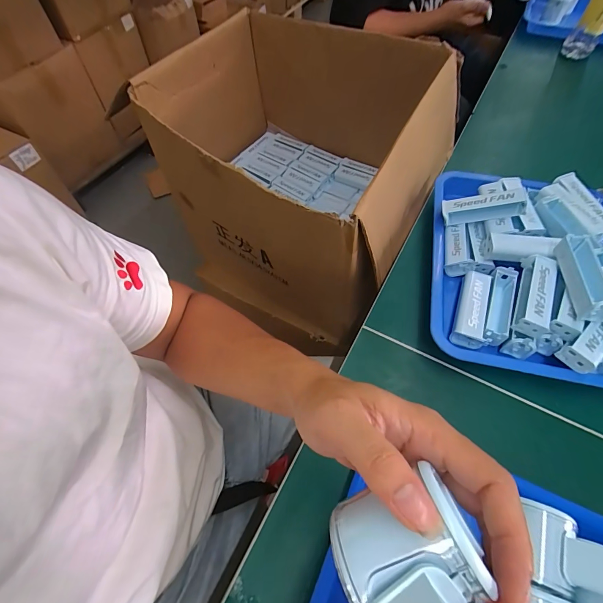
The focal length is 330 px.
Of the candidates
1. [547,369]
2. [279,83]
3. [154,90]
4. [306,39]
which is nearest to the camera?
[547,369]

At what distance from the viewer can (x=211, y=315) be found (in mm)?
342

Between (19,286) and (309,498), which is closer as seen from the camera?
(19,286)

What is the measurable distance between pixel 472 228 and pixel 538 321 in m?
0.167

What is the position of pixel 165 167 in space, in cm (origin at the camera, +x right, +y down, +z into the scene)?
(-25.1, -24.6, 60.8)

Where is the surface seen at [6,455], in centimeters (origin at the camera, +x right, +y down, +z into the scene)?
(-15.1, 7.9, 16.9)

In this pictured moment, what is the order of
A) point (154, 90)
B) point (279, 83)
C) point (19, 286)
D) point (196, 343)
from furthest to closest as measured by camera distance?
point (279, 83) → point (154, 90) → point (196, 343) → point (19, 286)

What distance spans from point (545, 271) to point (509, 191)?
0.118 m

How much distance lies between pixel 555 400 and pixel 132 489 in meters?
0.447

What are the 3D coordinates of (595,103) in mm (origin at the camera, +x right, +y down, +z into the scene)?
(669, -450, 753)

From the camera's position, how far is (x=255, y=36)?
750 mm

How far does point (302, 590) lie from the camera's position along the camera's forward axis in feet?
1.013

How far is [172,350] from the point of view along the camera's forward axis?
34.0 cm

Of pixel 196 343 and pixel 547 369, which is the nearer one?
pixel 196 343

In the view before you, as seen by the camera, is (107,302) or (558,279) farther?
(558,279)

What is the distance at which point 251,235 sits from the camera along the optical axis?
576mm

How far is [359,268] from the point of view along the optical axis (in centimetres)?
52.5

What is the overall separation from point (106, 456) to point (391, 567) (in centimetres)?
20.6

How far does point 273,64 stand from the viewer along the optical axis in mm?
834

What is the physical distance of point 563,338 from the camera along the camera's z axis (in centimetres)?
37.9

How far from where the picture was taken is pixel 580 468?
1.262ft

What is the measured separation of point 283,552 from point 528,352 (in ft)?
1.138

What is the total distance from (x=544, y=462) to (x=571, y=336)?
160mm
